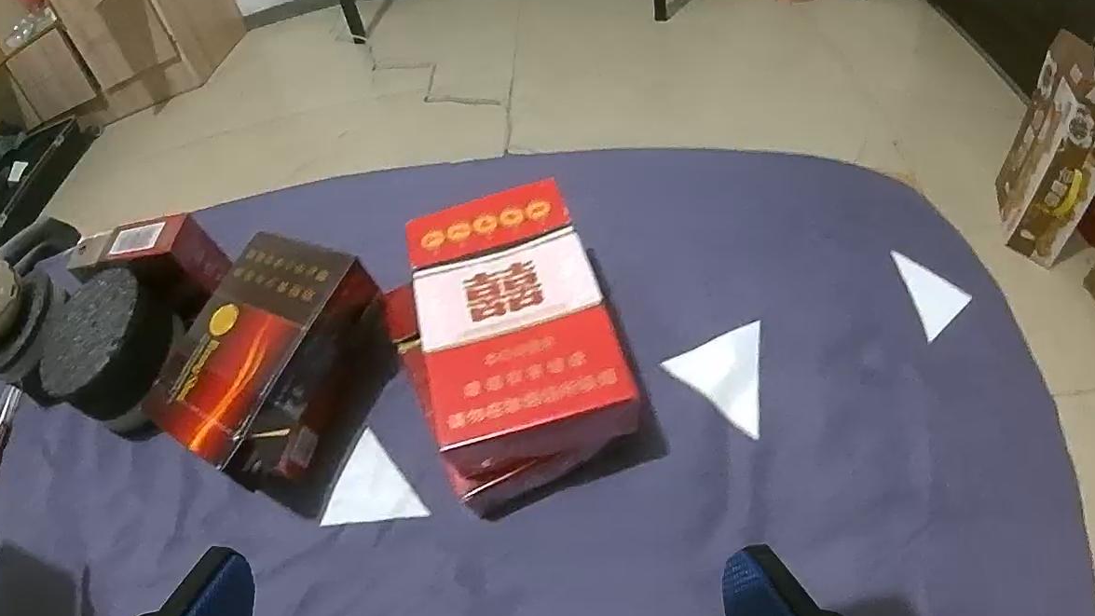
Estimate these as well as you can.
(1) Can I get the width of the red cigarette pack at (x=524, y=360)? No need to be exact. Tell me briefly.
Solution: roughly 60 mm
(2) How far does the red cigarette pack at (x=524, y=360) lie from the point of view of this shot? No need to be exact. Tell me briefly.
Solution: The depth is 175 mm.
